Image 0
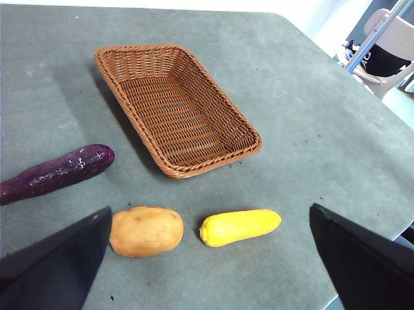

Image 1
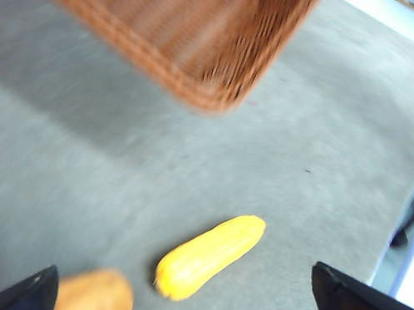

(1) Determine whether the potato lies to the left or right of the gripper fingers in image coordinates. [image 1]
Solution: Left
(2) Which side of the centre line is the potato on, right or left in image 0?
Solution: Left
